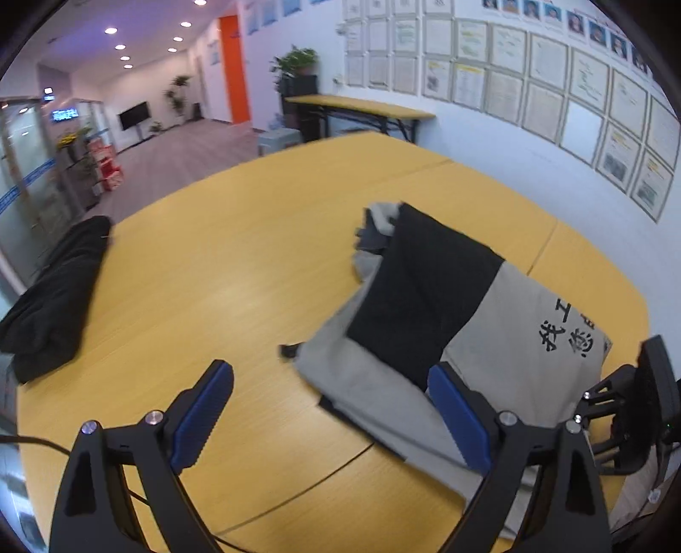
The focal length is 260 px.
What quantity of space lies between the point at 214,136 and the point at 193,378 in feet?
16.227

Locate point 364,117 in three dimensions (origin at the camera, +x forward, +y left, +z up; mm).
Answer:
(1824, -292, 1412)

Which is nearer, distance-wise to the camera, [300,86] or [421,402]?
[421,402]

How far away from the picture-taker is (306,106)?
2.261 m

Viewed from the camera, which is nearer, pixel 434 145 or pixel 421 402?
pixel 421 402

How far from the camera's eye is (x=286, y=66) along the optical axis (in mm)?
2074

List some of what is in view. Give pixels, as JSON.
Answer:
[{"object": "folded black garment", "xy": [55, 289]}, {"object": "grey garment", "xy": [511, 340]}, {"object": "yellow table", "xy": [213, 277]}]

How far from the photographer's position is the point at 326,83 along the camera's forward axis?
2.196 meters

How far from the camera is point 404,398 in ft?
0.652

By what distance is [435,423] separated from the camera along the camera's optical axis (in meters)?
0.180

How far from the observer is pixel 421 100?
1.522m

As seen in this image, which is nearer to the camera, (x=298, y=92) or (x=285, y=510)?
(x=285, y=510)

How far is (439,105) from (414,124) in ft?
0.924

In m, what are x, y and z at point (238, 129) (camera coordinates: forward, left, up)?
(3.932, 1.658, 2.880)

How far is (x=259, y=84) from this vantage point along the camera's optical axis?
2.982 metres

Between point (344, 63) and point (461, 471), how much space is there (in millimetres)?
2868

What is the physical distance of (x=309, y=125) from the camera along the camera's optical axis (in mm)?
2461

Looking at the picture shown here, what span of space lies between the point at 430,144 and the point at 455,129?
0.281 metres
